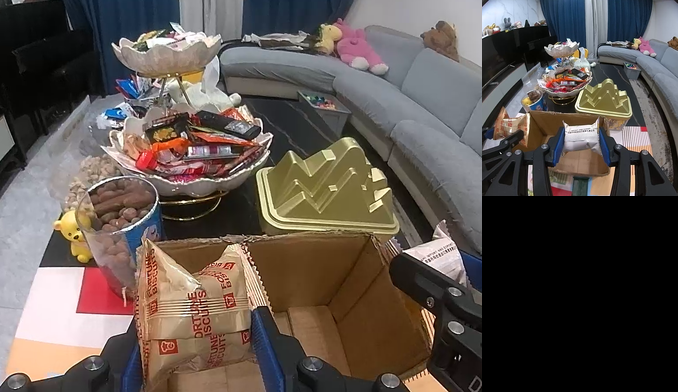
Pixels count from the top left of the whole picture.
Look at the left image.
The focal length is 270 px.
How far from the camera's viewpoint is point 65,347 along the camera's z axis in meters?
0.254

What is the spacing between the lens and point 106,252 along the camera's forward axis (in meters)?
0.263

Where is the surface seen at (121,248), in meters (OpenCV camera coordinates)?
(-0.125, 0.053, 0.260)

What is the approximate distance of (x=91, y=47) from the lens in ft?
6.169

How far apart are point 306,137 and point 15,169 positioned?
1642 mm

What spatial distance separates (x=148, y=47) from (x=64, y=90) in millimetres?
1525

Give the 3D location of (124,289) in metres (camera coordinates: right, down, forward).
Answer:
(-0.149, 0.117, 0.309)

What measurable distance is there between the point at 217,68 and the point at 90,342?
0.646 metres

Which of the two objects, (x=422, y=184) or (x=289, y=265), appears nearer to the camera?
(x=289, y=265)

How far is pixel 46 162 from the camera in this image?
4.333 feet

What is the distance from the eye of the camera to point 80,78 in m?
1.645

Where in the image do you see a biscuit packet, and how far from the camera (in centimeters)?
(195,319), 8.6 centimeters

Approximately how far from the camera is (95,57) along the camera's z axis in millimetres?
1898

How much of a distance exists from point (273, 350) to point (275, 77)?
1.814m

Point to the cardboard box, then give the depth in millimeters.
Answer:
[351,297], 290 millimeters

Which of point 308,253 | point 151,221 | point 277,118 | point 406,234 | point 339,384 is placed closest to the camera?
point 339,384

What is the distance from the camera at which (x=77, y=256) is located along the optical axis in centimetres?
36.9

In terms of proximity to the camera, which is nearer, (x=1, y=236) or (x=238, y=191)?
(x=238, y=191)

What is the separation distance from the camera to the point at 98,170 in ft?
1.366
